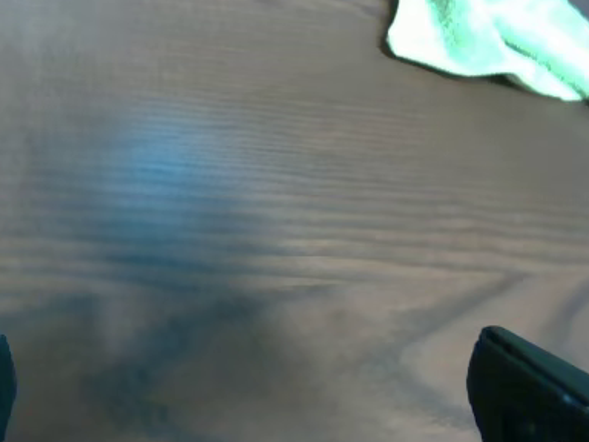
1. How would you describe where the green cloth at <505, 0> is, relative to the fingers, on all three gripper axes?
right by 0.204 m, up by 0.028 m, forward by 0.321 m
